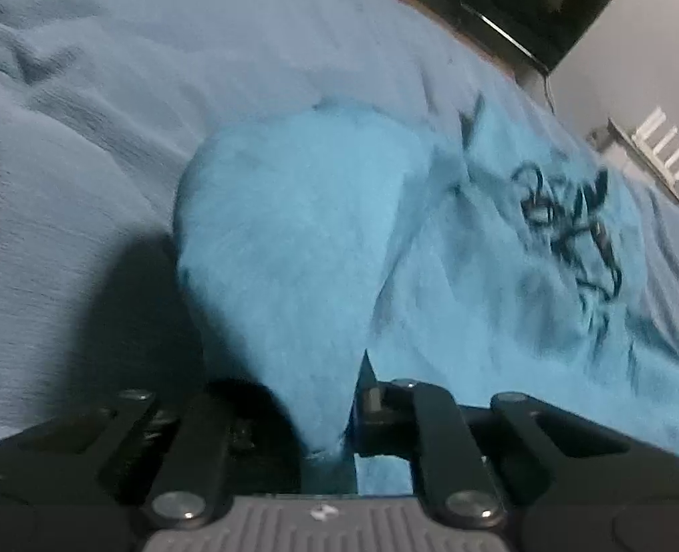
The camera is separated from the white router at <658, 148> by 1.78 meters.
Along the camera's viewing axis, the spot at pixel <343, 11> is 0.62 meters out.
Along the camera's viewing axis, the spot at pixel <669, 146> is 1.76 meters out.
distance from the spot at pixel <343, 11> to the white router at <658, 148> is roughly 1.80 meters
